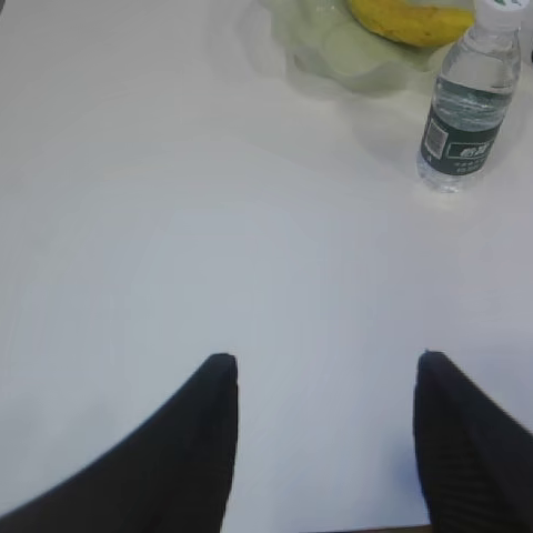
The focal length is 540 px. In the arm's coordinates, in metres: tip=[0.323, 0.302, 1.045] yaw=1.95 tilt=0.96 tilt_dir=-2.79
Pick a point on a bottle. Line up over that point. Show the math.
Bottle: at (471, 104)
Where the gripper would land: below the picture
Offset right in the picture ≈ 0.119 m
Offset up in the picture ≈ 0.279 m
Picture right, in the arm's axes = (cos(yaw), sin(yaw)) = (cos(1.95), sin(1.95)) = (-0.370, 0.929)
Picture up, in the arm's axes = (-sin(yaw), cos(yaw)) = (-0.929, -0.370)
Move = offset right × picture right + offset up × picture up = 0.119 × (-0.370, 0.929) + 0.279 × (-0.929, -0.370) = (-0.303, 0.007) m
Goal = tip + move = (0.323, 0.302) + (-0.303, 0.007) = (0.020, 0.309) m
Distance to move = √((-0.303)² + 0.007²) = 0.303 m
Lined up already (within 0.02 m)? 0.303 ≥ 0.02, so no
